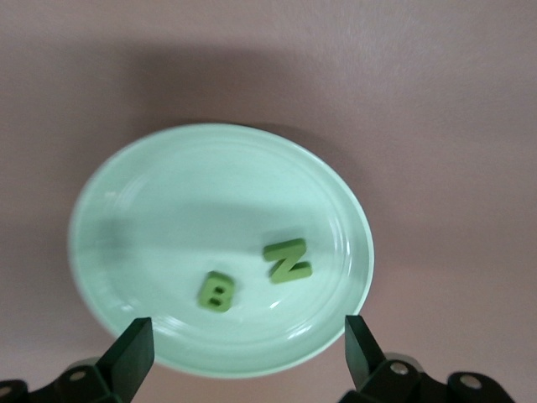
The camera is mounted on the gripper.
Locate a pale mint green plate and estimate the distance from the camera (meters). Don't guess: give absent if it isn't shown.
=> <169, 211>, 0.221 metres
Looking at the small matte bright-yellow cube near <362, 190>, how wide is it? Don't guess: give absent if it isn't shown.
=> absent
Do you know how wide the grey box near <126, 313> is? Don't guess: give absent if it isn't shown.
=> absent
